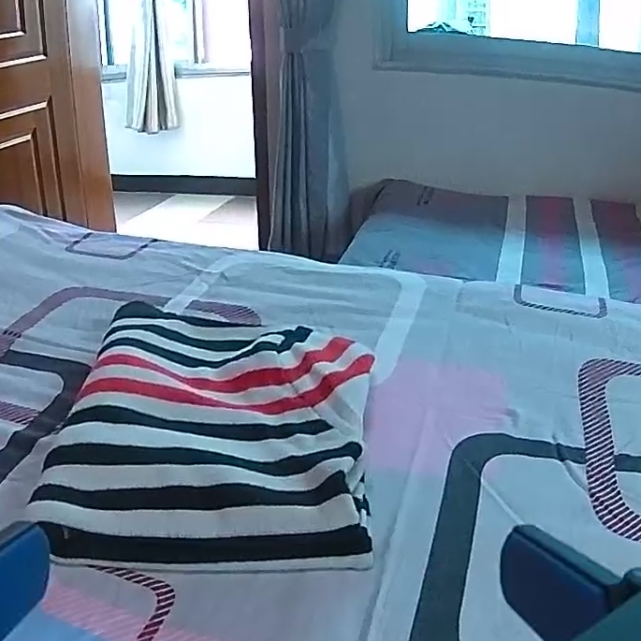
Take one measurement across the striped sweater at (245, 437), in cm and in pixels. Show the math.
Real span ≈ 20.3 cm
Opposite edges: (60, 430), (362, 443)
Span in pixels = √((362 − 60)² + (443 − 430)²) = 302 px
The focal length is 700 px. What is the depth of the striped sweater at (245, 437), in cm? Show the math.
Depth = focal length × real span / span in pixels = 700 × 20.3 / 302 = 47.1 cm
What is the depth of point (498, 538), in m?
0.456
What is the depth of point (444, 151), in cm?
203.7
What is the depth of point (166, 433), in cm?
46.4
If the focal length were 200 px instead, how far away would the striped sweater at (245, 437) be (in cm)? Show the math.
Depth = focal length × real span / span in pixels = 200 × 20.3 / 302 = 13.4 cm
